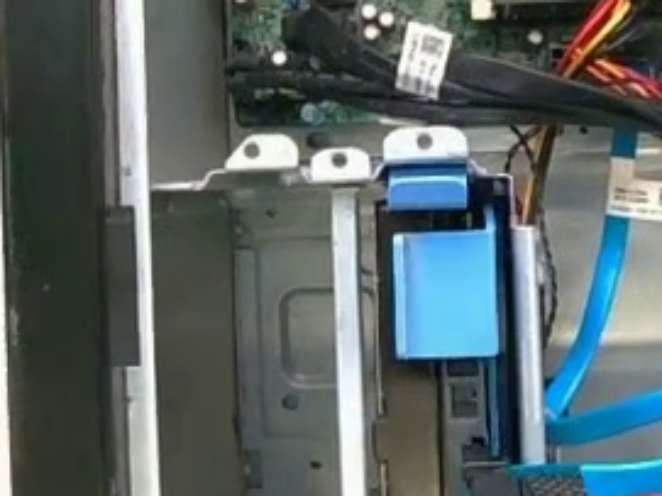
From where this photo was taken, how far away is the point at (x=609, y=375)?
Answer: Around 354 mm
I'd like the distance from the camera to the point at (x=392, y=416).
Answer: Around 211 mm
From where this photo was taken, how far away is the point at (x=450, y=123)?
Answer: Around 283 mm
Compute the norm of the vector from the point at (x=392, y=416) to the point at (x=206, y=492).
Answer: Around 118 mm
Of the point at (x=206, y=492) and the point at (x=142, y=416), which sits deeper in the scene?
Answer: The point at (x=206, y=492)
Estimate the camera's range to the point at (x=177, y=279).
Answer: Around 300 mm
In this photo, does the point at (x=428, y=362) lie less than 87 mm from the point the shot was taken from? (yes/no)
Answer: No
